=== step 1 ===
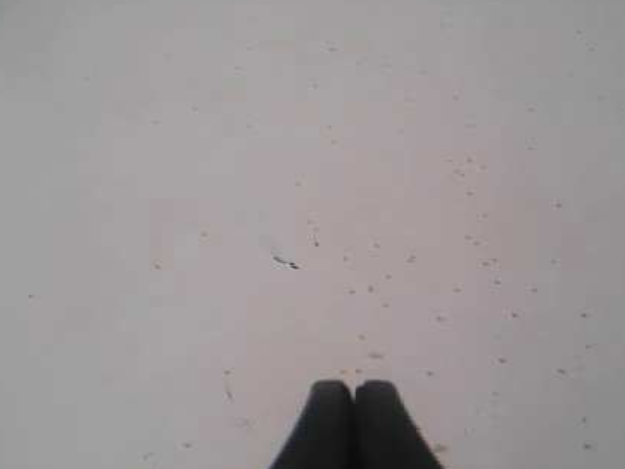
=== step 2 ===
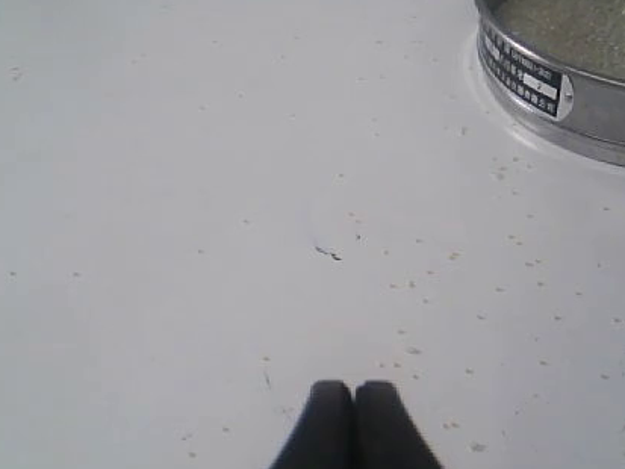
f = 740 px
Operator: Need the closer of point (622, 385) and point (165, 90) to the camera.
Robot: point (622, 385)
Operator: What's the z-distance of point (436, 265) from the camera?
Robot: 31.4 centimetres
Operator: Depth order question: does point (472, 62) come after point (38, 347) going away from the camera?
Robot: yep
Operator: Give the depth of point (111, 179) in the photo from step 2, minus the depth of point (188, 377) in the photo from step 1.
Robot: 8.9 centimetres
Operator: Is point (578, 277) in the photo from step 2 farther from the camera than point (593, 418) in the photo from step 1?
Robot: yep
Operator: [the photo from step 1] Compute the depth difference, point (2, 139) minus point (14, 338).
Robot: 10.9 centimetres
